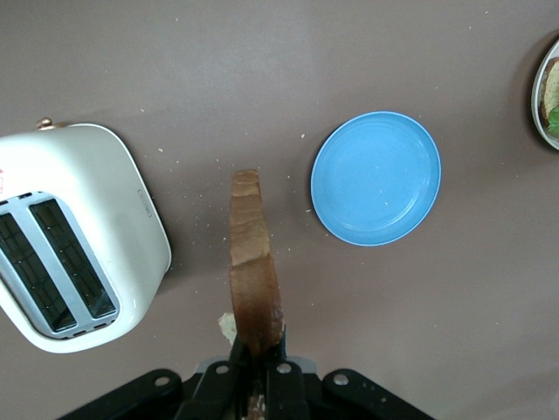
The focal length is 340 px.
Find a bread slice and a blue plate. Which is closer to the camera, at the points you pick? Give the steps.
Bread slice: at (255, 288), depth ≈ 13.4 cm
Blue plate: at (376, 179), depth ≈ 50.8 cm
Compare the depths: 13.4 < 50.8
Answer: bread slice
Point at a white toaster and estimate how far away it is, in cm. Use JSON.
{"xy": [86, 249], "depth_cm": 32.3}
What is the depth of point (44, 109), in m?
0.42
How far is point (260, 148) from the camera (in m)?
0.48
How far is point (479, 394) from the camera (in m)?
0.68
